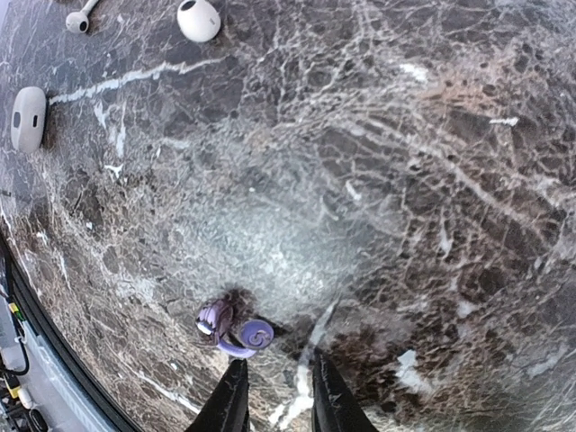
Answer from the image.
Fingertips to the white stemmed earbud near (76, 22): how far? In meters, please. 0.224 m
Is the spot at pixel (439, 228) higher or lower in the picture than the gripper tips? higher
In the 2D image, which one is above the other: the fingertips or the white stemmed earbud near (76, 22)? the white stemmed earbud near (76, 22)
